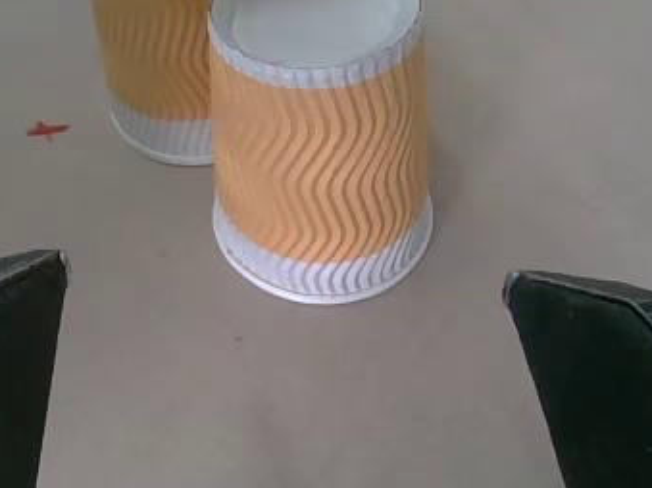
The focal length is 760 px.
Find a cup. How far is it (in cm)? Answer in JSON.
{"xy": [322, 214], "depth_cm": 21.3}
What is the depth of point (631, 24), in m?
0.301
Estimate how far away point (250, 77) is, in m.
0.189
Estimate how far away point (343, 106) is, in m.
0.189
